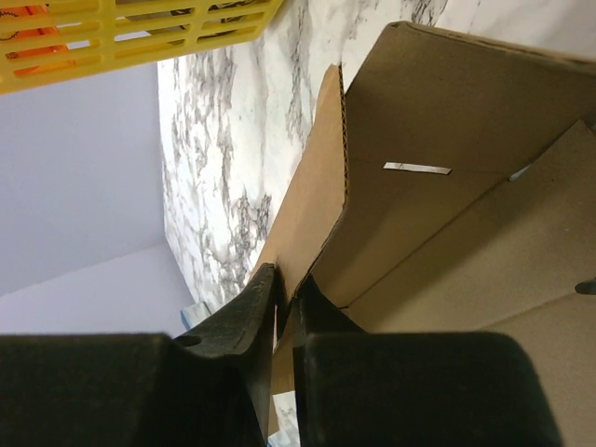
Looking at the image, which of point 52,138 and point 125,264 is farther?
point 125,264

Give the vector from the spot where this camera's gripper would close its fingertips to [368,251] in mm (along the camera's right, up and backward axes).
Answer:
(43, 5, -50)

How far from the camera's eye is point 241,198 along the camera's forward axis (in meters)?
0.41

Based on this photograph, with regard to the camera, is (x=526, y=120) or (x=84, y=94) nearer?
(x=526, y=120)

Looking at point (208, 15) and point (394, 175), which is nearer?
point (394, 175)

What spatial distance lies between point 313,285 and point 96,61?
0.612ft

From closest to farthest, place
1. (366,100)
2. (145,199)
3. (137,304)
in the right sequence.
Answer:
(366,100)
(145,199)
(137,304)

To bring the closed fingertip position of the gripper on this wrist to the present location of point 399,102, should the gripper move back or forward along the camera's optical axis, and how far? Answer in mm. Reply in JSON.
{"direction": "back", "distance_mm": 35}

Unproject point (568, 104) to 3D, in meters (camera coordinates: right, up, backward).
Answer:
(0.089, 0.040, -0.120)

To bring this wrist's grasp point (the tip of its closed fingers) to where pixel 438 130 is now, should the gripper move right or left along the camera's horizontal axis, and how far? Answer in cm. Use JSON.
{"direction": "right", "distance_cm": 5.4}

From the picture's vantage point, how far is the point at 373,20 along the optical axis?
18.5 centimetres

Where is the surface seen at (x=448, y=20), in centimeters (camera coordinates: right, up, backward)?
(6.3, 8.7, -15.3)

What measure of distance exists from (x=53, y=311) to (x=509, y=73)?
91.7cm

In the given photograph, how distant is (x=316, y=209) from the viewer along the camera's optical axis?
0.10m

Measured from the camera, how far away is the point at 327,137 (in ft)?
0.33

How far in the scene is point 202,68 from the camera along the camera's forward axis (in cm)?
39.3

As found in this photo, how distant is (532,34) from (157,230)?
87.1 centimetres

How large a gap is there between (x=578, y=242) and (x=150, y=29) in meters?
0.23

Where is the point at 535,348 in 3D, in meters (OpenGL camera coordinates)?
(0.105, -0.055, -0.161)

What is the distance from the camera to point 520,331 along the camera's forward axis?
0.541 feet

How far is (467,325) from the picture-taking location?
0.622 ft

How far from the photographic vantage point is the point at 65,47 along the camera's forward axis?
0.619 feet

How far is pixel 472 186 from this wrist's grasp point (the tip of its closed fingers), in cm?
8.8

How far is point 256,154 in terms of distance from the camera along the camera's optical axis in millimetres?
343

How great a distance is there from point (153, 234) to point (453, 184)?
0.84 m

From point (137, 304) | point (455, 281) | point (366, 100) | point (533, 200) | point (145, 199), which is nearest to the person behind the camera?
point (366, 100)

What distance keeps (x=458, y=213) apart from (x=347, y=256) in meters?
0.06
